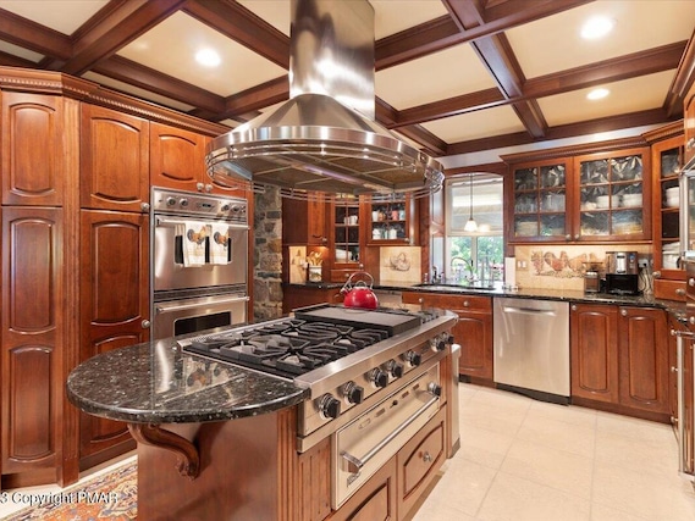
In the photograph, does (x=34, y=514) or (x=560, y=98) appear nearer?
(x=34, y=514)

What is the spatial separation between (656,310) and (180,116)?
3956 mm

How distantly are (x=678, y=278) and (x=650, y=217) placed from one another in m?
0.62

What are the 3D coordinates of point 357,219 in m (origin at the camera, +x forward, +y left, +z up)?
(4.85, -0.13, 0.53)

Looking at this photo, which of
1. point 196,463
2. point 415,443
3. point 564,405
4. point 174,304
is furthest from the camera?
point 564,405

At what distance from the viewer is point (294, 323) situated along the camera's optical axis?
6.97 ft

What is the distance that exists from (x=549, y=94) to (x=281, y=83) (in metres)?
2.03

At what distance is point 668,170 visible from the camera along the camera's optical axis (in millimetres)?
3114

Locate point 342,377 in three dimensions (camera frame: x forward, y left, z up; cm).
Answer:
(131, 2, -41)

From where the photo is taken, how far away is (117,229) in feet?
8.39

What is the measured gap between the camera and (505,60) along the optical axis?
2390 mm

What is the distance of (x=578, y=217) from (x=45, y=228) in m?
4.24

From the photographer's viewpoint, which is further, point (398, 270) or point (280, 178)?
point (398, 270)

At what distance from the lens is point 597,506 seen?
2033 mm

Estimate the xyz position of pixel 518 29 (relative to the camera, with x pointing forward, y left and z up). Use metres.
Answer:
(2.20, -1.00, 1.35)

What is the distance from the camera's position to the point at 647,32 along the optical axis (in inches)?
87.1

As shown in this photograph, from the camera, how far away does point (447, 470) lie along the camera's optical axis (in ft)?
7.92

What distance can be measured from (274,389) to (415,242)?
3.75 m

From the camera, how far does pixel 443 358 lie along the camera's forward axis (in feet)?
7.42

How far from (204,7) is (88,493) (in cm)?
277

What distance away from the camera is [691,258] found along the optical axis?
6.42ft

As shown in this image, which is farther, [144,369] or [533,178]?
[533,178]

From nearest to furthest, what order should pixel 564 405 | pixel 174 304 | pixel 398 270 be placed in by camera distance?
pixel 174 304 → pixel 564 405 → pixel 398 270
